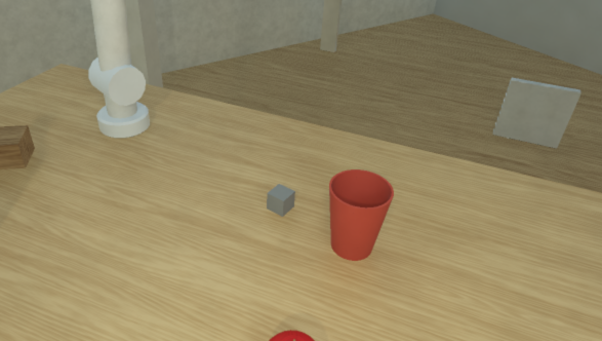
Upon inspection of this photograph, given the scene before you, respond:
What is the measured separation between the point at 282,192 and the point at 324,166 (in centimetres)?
14.6

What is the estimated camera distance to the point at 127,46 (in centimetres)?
83.8

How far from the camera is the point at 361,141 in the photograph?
3.110ft

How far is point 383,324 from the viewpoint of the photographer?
60.2 cm

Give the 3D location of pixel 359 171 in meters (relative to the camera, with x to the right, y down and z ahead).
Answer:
(0.082, 0.001, 0.680)

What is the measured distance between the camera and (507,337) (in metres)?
0.601

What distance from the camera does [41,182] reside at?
0.779 metres

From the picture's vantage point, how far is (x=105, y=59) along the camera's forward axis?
2.715 feet

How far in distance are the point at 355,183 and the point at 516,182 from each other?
1.153 ft

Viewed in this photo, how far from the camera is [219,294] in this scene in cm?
61.9

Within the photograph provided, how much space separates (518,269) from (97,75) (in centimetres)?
76.6

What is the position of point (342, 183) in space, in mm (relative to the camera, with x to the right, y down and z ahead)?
(58, 18, 681)

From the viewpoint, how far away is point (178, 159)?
2.814 feet

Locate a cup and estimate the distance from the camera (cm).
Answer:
[356,221], 62.9 cm

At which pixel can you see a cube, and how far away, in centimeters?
[280,199], 73.4 centimeters
